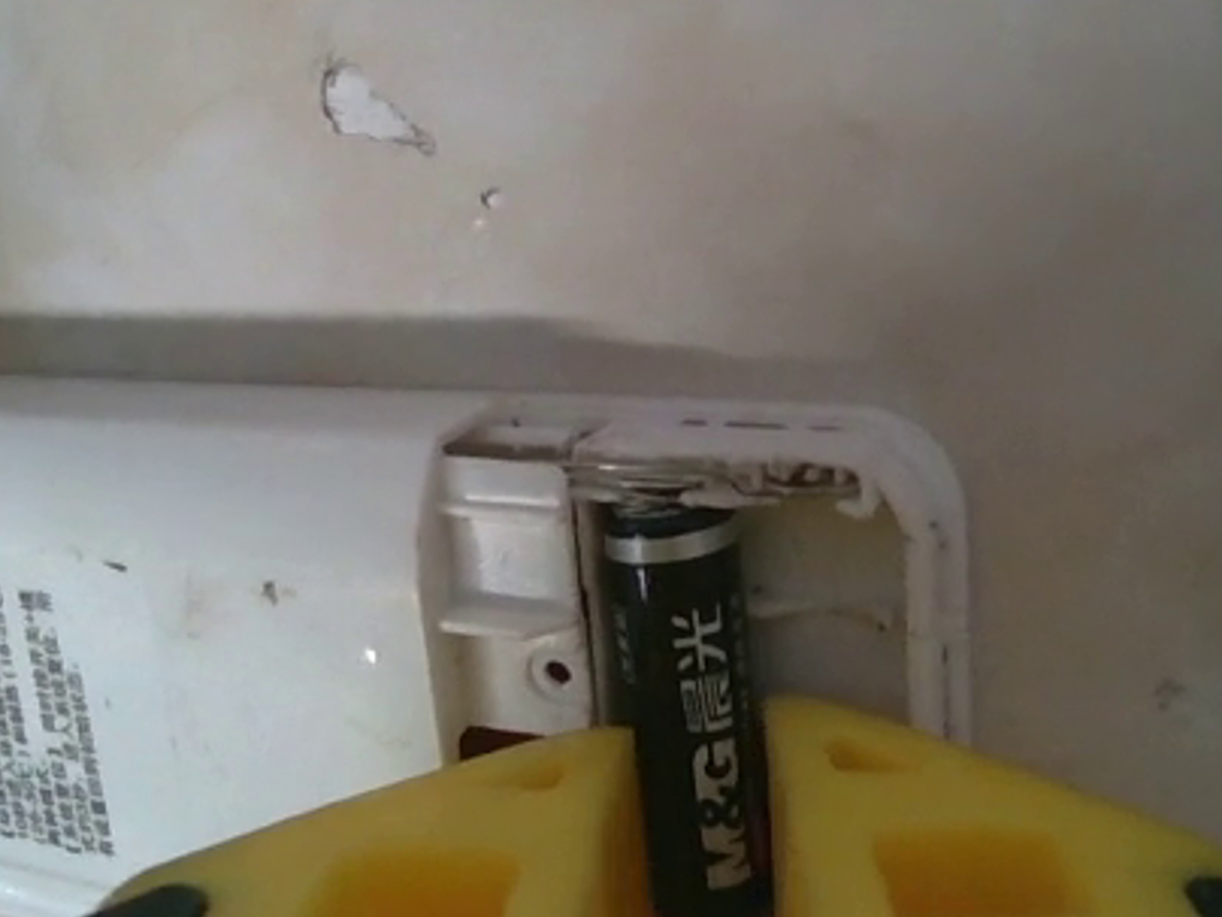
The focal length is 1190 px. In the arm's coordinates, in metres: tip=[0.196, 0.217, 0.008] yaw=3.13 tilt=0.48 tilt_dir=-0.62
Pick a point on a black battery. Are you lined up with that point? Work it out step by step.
Black battery: at (688, 733)
Going straight down, the gripper lands at: (692, 756)
Offset right in the image ≈ 0.003 m
Offset up in the image ≈ 0.006 m
Image right, in the arm's axes = (cos(yaw), sin(yaw)) = (cos(3.13), sin(3.13)) = (-1.000, 0.012)
Image up, in the arm's axes = (-sin(yaw), cos(yaw)) = (-0.012, -1.000)
Move = offset right × image right + offset up × image up = 0.003 × (-1.000, 0.012) + 0.006 × (-0.012, -1.000) = (-0.003, -0.006) m
Target = tip + move = (0.196, 0.217) + (-0.003, -0.006) = (0.193, 0.211) m
Length of the move = √((-0.003)² + (-0.006)²) = 0.007 m
Lined up (within 0.02 m)? 0.007 < 0.02, so yes
